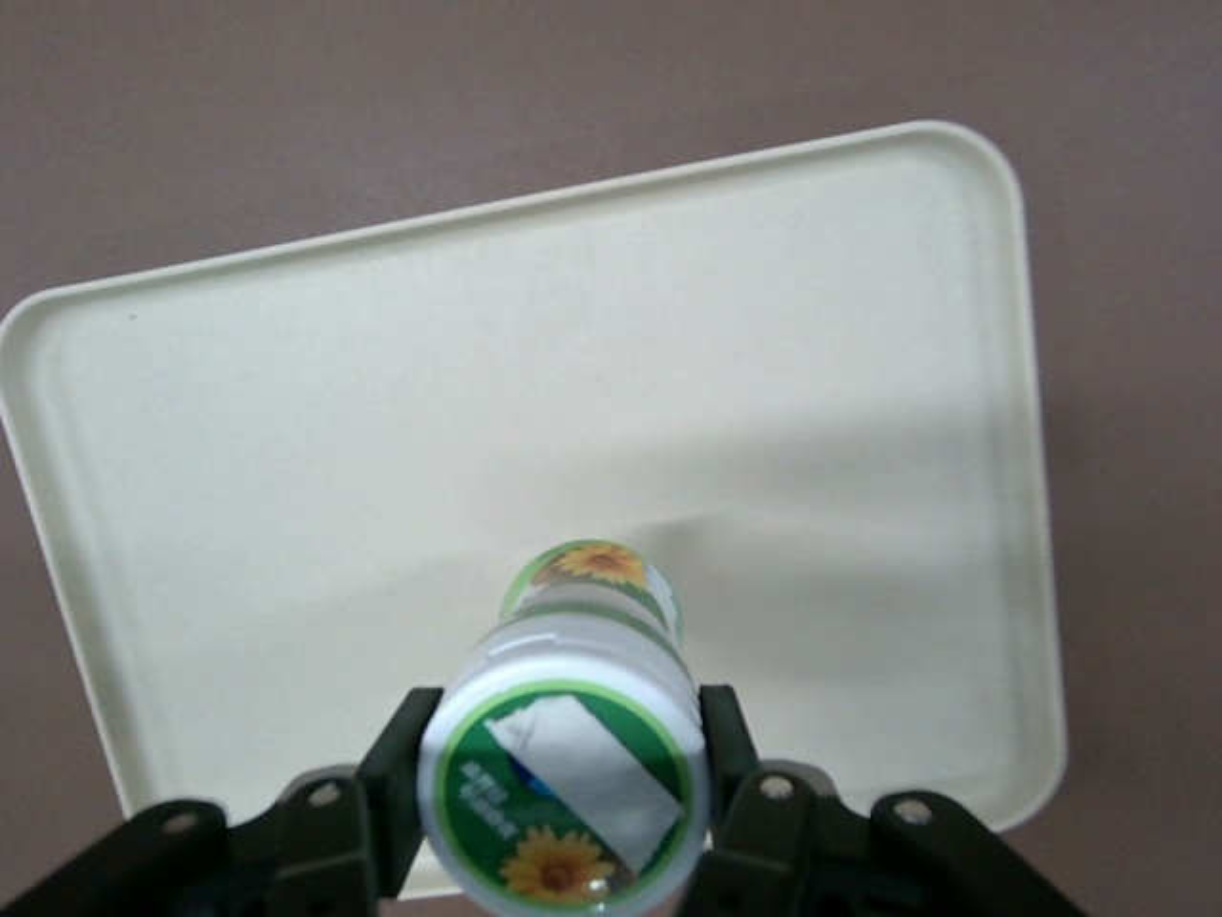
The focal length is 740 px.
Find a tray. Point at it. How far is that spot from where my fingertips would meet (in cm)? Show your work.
Where the fingertips would meet: pixel (573, 712), depth ≈ 15.5 cm
Tray: pixel (739, 367), depth ≈ 27.3 cm
Ahead = object depth - fingertip depth = 27.3 - 15.5 = 11.8 cm
Right of the fingertips ≈ 5.4 cm
Down from the fingertips ≈ -8.7 cm
Total distance = √(ahead² + right² + down²) = √(11.8² + 5.4² + (-8.7)²) = 15.6 cm
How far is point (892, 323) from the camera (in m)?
0.267
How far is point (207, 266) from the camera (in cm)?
27.4
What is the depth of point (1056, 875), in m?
0.300
